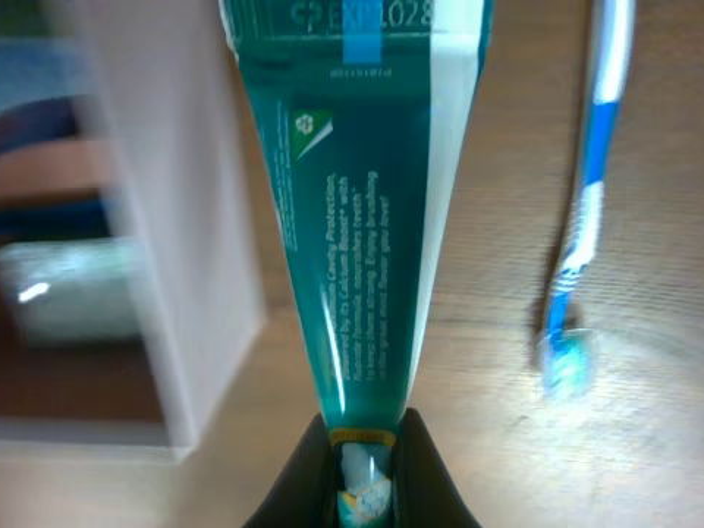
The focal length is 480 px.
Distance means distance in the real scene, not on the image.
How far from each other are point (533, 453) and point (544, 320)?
90 mm

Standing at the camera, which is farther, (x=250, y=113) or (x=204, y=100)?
(x=250, y=113)

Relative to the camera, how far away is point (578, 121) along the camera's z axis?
0.19 metres

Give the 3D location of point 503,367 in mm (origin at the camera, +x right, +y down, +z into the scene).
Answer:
(79, 54, 248)

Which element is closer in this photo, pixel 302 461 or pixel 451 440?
pixel 302 461

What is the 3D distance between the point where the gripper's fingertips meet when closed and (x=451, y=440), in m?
0.20

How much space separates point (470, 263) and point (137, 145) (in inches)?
5.98

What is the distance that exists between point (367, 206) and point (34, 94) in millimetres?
138

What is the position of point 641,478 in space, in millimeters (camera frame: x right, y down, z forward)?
(165, 123, 269)

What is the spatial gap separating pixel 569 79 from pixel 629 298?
0.11 m

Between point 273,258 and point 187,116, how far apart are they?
0.289 feet

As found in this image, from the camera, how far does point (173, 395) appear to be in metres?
0.16

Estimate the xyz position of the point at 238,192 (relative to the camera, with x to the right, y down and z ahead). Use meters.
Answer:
(-0.052, -0.033, 0.218)

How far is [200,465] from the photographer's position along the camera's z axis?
1.003 feet

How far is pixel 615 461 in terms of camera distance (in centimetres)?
26.6

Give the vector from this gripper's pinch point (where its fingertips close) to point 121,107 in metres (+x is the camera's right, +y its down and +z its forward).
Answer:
(-0.063, -0.077, 0.034)

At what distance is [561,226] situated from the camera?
0.21 m

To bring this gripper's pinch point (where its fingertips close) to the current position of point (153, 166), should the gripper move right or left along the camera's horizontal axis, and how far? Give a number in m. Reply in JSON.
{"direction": "left", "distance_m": 0.060}

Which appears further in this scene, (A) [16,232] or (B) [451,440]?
(B) [451,440]

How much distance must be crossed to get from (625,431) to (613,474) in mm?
32

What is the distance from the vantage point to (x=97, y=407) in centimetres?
19.6

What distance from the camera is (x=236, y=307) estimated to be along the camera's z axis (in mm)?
213

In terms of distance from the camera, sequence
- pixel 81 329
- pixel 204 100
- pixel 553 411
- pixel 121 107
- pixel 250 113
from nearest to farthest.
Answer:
1. pixel 121 107
2. pixel 204 100
3. pixel 250 113
4. pixel 81 329
5. pixel 553 411

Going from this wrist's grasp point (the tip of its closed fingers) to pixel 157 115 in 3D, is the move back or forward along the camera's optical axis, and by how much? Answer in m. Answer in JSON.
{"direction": "forward", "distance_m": 0.053}

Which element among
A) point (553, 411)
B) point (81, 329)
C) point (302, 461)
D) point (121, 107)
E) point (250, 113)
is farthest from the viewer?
point (553, 411)

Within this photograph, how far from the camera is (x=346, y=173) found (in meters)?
0.07

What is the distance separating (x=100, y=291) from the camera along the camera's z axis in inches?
8.71
